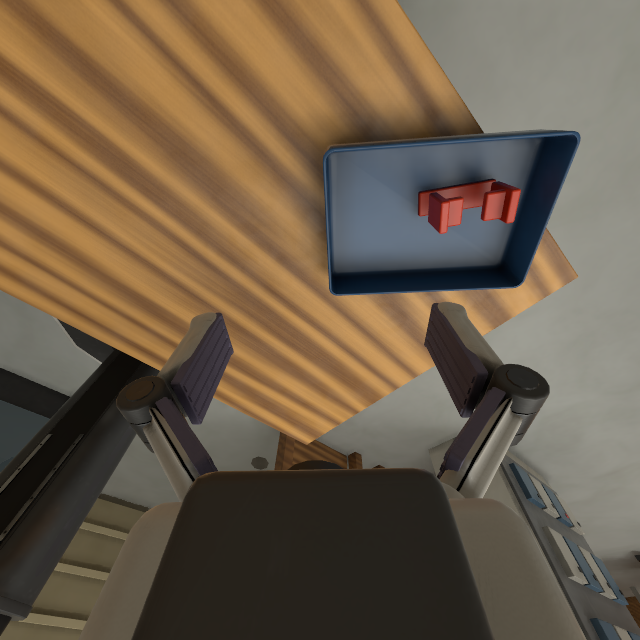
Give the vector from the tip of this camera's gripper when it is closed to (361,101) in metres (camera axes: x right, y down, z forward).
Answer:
(0.036, -0.210, 0.129)

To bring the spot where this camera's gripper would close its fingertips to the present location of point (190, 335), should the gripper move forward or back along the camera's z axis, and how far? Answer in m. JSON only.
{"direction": "back", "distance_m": 0.019}

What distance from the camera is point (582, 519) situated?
241.0cm

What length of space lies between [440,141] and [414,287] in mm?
146

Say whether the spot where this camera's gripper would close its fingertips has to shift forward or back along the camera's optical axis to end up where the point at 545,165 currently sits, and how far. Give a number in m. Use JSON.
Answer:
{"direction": "forward", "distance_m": 0.139}

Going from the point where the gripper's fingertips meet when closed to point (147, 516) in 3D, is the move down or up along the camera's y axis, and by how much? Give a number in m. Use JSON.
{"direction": "down", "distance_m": 0.032}

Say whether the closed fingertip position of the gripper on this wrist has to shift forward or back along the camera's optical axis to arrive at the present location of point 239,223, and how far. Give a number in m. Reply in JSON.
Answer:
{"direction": "forward", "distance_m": 0.199}

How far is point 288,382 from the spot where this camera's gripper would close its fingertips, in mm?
379

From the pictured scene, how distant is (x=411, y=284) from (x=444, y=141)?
0.147m

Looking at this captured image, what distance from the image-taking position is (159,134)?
28.5 centimetres

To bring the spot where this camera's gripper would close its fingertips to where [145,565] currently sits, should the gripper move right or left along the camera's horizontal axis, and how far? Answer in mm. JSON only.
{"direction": "left", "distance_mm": 31}

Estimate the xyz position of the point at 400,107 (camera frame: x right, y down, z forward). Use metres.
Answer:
(0.077, -0.202, 0.268)

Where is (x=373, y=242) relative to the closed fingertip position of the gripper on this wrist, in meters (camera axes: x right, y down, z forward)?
(0.062, -0.098, 0.205)

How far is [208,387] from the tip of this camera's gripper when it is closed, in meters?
0.058

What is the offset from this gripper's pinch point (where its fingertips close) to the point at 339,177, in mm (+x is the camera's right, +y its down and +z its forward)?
(18, -156, 165)

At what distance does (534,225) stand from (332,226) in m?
0.213

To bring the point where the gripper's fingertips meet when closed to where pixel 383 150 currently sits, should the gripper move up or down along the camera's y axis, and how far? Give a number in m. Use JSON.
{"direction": "up", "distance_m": 0.176}

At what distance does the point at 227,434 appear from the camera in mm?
1790

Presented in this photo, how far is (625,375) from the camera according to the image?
140.5 centimetres

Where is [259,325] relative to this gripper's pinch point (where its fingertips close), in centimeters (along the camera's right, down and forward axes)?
(-9.4, 0.5, 28.7)
